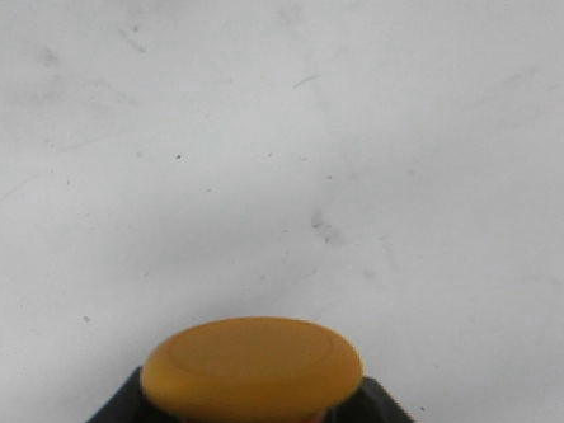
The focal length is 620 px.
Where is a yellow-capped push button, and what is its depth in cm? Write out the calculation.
Location: (248, 381)
Edges: (141, 382), (360, 382)
Size in pixels = 360 − 141 = 219 px
Real size ≈ 3.8 cm
Distance from the camera = focal length × real size ÷ size in pixels = 620 × 3.8 ÷ 219 = 10.8 cm
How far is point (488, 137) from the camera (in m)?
0.232
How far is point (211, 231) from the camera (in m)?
0.226
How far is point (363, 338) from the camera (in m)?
0.231
